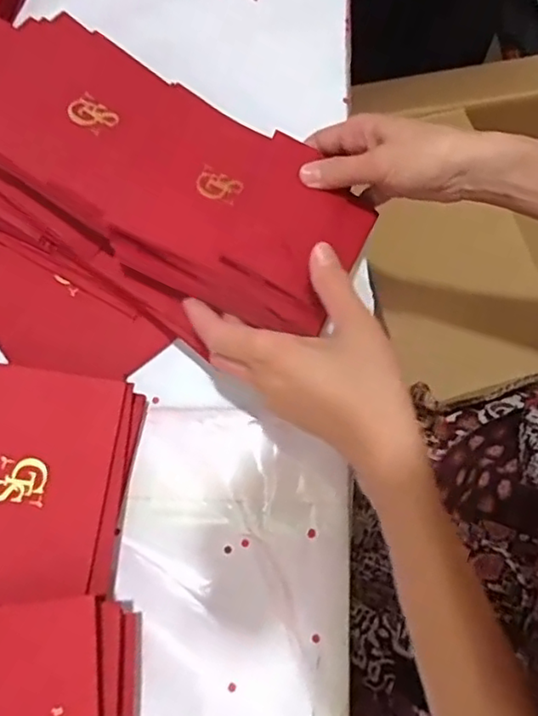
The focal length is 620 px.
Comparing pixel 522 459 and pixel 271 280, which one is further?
pixel 522 459

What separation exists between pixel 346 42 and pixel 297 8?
55 mm

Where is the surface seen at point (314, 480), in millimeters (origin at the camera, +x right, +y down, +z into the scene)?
(32, 84, 446)

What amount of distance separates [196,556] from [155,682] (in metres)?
0.076

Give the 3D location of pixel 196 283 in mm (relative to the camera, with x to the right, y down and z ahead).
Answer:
(-45, -48, 391)

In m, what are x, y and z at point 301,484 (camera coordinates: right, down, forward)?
(0.023, 0.087, 0.444)

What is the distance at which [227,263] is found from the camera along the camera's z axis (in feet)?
1.228

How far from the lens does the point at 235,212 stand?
408 millimetres

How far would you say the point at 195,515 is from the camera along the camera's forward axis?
43.6 cm

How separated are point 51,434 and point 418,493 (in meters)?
0.233

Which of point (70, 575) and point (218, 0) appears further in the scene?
point (218, 0)

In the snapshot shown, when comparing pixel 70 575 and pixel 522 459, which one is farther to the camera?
pixel 522 459

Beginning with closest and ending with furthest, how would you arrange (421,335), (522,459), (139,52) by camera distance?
(522,459), (139,52), (421,335)

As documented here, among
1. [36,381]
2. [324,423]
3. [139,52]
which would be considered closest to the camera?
[324,423]

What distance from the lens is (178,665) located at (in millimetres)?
417

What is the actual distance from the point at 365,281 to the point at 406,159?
0.149m

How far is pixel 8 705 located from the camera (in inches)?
13.90

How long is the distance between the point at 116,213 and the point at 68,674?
259 millimetres

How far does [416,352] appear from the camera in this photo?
64.4 centimetres

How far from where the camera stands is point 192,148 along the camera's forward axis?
42.8 cm

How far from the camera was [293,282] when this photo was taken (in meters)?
0.386

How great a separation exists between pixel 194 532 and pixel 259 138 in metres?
0.284

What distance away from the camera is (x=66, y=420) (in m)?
0.412
